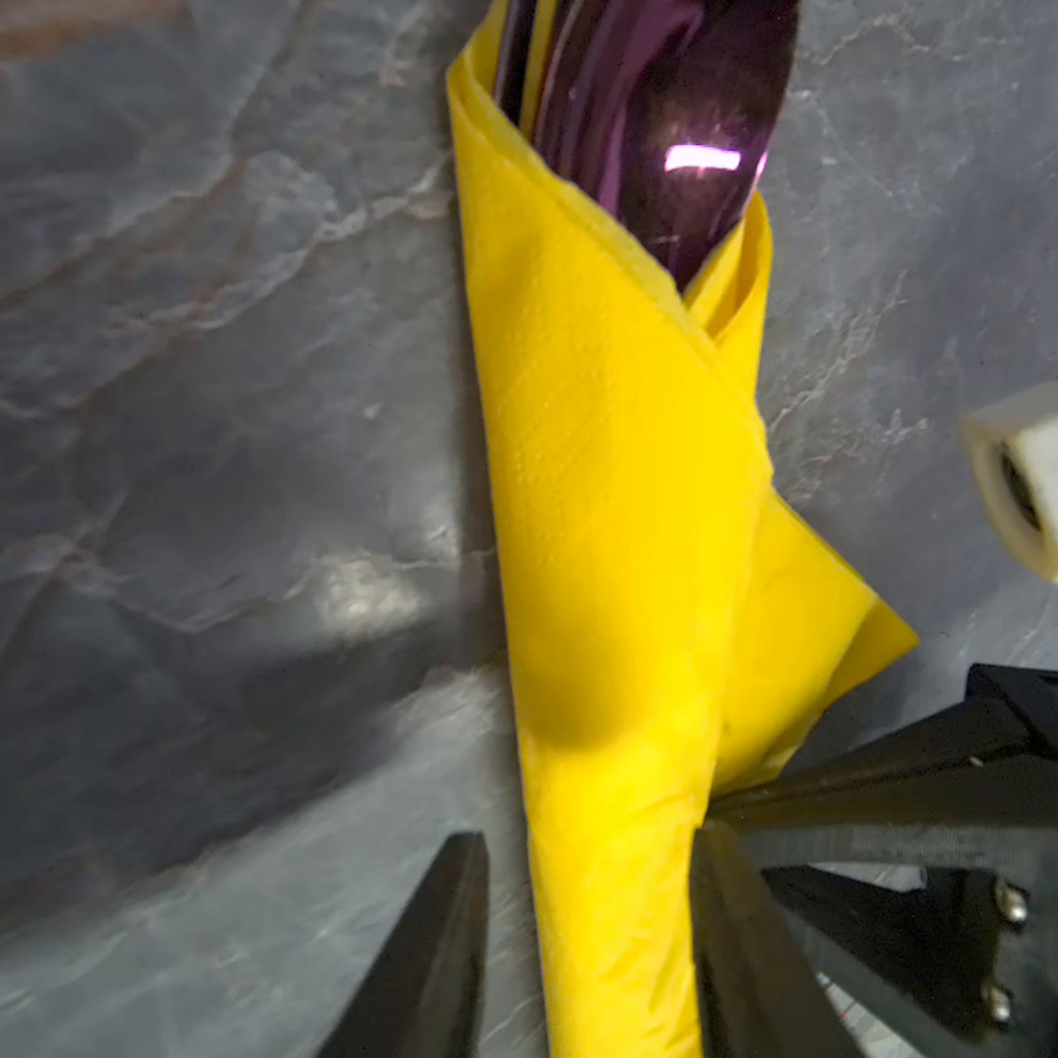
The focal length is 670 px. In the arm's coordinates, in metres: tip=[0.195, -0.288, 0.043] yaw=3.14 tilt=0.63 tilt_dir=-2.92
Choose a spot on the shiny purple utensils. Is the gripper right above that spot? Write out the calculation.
Shiny purple utensils: pixel (674, 96)
Spot straight below the gripper: (469, 748)
Gap right in the picture ≈ 0.028 m
Gap up in the picture ≈ 0.096 m
Picture right, in the arm's axes = (cos(yaw), sin(yaw)) = (cos(3.14), sin(3.14)) = (-1.000, 0.002)
Picture up, in the arm's axes = (-sin(yaw), cos(yaw)) = (-0.002, -1.000)
Move = gap right × picture right + gap up × picture up = 0.028 × (-1.000, 0.002) + 0.096 × (-0.002, -1.000) = (-0.028, -0.096) m
Target = tip + move = (0.195, -0.288) + (-0.028, -0.096) = (0.167, -0.384) m
Length of the move = √((-0.028)² + (-0.096)²) = 0.100 m
Lined up (within 0.02 m)? 0.100 ≥ 0.02, so no
